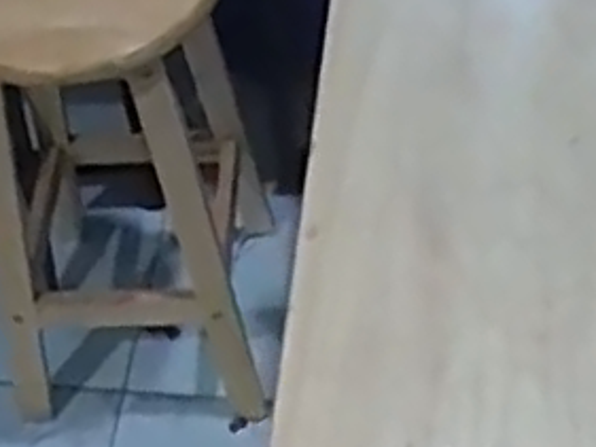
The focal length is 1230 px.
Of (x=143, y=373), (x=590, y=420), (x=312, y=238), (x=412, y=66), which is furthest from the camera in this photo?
(x=143, y=373)

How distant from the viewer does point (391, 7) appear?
867 mm

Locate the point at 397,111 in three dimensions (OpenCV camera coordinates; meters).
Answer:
(0.064, -0.072, 0.792)

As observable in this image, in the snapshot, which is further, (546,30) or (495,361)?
(546,30)

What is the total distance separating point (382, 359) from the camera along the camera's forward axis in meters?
0.678

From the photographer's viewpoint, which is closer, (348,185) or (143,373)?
(348,185)

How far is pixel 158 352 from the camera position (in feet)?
5.628

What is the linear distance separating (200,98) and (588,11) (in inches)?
29.40

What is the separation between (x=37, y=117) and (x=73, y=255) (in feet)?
0.910

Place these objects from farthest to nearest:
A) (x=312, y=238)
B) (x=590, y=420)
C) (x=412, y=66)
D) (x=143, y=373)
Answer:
1. (x=143, y=373)
2. (x=412, y=66)
3. (x=312, y=238)
4. (x=590, y=420)

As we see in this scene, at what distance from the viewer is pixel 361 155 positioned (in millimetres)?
771

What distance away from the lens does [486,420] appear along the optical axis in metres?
0.648

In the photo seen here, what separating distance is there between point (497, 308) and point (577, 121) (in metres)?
0.154

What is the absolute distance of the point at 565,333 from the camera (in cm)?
67.5

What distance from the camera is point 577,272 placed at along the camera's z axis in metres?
0.701

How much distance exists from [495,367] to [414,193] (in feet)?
0.419

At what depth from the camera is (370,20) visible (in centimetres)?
86.1

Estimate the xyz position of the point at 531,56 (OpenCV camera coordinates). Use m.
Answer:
(0.157, -0.113, 0.828)

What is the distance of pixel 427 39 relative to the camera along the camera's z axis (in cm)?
83.9

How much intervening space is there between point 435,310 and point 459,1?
0.905ft

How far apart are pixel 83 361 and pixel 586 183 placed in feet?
3.591

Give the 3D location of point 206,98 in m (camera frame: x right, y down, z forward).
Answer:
(-0.114, -0.157, 1.538)

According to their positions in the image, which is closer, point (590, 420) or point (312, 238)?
point (590, 420)
